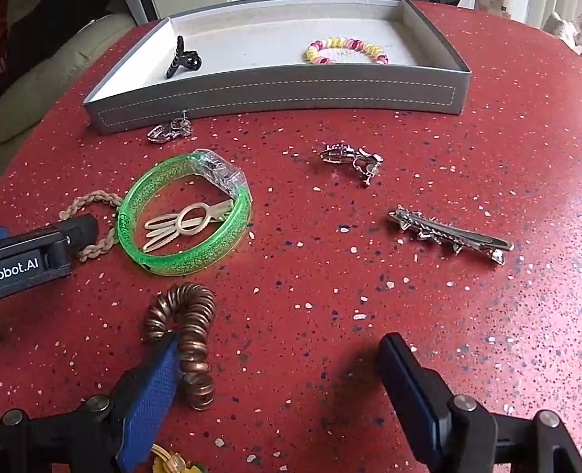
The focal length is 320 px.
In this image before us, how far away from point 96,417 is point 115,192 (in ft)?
0.543

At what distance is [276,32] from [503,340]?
13.53 inches

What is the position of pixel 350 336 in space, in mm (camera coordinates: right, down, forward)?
(25, 41, 127)

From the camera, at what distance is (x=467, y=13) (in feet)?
1.138

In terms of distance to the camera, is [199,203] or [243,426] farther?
[199,203]

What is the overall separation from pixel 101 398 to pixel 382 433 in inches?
3.91

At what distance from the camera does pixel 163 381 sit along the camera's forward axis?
3.58 inches

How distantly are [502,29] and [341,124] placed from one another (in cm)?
37.7

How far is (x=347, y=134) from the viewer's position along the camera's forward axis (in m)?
0.195

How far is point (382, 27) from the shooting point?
29.5 cm

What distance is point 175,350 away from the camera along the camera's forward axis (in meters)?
0.106

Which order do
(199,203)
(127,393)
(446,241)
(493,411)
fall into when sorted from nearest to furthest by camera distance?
(127,393)
(493,411)
(446,241)
(199,203)

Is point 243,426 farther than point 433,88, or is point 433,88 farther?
point 433,88

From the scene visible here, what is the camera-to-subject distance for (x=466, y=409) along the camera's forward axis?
66mm

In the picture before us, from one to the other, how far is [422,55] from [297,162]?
7.33 inches

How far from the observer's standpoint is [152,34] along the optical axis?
0.294 m

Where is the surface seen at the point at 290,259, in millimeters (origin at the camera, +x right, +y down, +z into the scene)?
(0, 11, 150)

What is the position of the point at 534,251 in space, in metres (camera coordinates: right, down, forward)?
(0.131, 0.006, 0.137)

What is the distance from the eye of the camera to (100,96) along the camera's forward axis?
0.225 metres

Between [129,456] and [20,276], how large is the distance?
3.58 inches

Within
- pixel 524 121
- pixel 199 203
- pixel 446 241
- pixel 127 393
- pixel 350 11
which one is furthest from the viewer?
pixel 350 11

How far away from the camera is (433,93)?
0.617ft

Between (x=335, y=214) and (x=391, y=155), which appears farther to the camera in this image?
(x=391, y=155)
